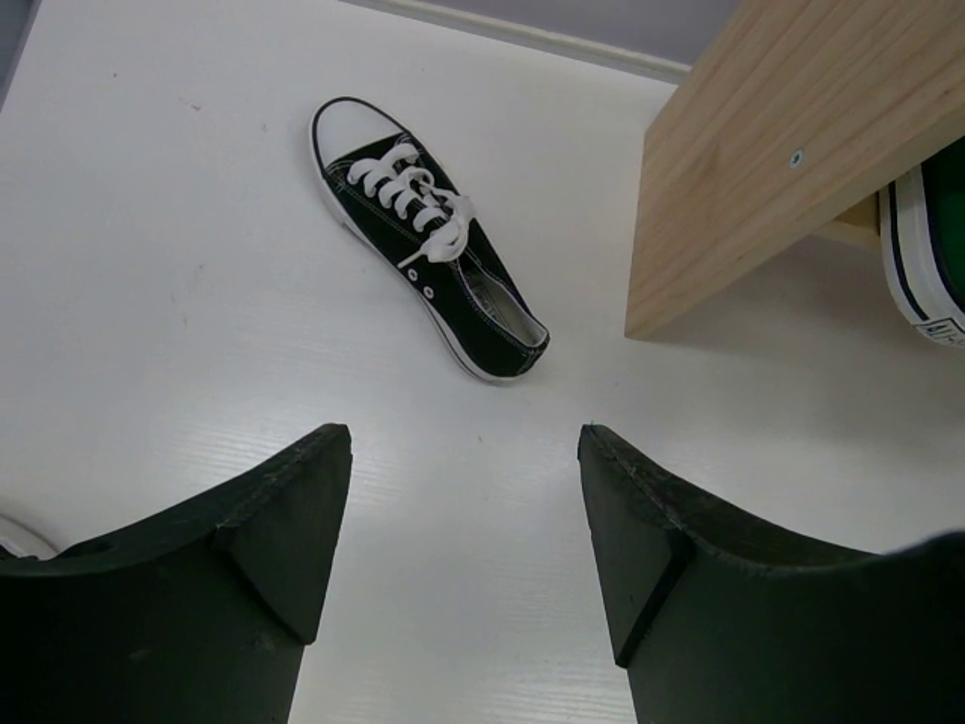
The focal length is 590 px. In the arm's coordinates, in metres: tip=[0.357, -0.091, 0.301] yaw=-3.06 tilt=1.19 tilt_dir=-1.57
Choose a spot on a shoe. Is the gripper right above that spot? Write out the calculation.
Shoe: pixel (386, 189)
Going straight down, the gripper lands at: (402, 507)
Offset right in the picture ≈ -0.021 m
Offset up in the picture ≈ 0.205 m
Picture right, in the arm's axes = (cos(yaw), sin(yaw)) = (cos(-3.06), sin(-3.06)) = (-0.997, -0.082)
Picture up, in the arm's axes = (-sin(yaw), cos(yaw)) = (0.082, -0.997)
Move = offset right × picture right + offset up × picture up = -0.021 × (-0.997, -0.082) + 0.205 × (0.082, -0.997) = (0.038, -0.203) m
Target = tip + move = (0.357, -0.091) + (0.038, -0.203) = (0.395, -0.294) m
Length of the move = √(0.038² + (-0.203)²) = 0.207 m
Lined up (within 0.02 m)? 0.207 ≥ 0.02, so no
